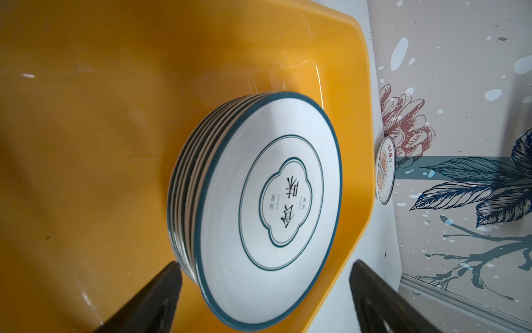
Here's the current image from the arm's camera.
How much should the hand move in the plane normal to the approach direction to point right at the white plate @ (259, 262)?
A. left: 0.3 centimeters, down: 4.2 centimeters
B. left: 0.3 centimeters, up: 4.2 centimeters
A
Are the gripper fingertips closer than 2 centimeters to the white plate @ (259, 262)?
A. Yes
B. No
B
